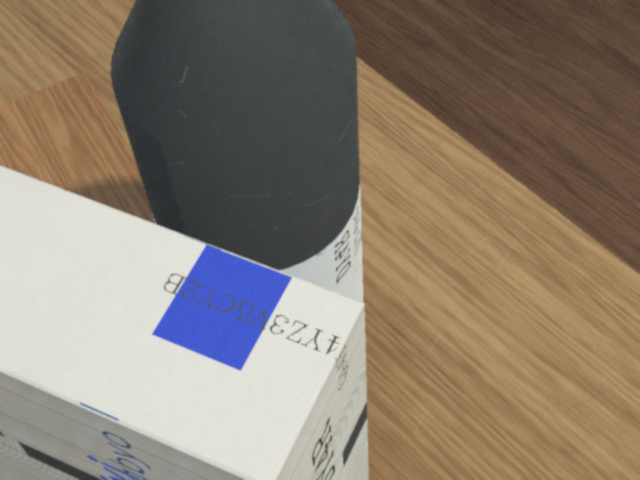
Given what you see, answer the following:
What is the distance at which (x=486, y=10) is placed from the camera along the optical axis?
161.7 cm

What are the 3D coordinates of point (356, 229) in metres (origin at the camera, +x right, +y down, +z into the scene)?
(0.015, -0.004, 0.452)

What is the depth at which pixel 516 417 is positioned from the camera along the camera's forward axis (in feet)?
1.81

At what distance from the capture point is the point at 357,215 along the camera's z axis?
447mm

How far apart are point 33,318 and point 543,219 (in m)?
0.41

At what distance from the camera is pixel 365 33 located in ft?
5.26

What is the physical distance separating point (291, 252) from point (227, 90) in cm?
8.9

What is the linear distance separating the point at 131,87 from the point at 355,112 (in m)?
0.08

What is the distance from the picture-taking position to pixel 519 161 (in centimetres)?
146.1

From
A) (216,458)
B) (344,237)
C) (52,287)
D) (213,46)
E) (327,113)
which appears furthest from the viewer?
(344,237)

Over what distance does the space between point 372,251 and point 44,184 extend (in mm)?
343

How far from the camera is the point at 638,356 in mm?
568

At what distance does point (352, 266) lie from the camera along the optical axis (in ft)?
1.53

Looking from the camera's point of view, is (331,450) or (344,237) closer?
(331,450)

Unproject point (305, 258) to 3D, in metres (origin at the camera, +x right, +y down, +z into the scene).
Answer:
(-0.006, 0.007, 0.423)

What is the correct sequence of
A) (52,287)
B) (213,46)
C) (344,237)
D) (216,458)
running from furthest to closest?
(344,237)
(213,46)
(52,287)
(216,458)

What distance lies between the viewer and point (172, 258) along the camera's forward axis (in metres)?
0.27

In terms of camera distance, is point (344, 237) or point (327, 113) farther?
point (344, 237)

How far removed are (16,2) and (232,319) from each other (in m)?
0.54

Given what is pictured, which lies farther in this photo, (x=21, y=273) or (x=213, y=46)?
(x=213, y=46)

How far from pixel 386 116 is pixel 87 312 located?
42.4 centimetres

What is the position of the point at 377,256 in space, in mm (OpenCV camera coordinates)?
(33, 9, 609)

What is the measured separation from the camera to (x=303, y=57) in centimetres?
35.3
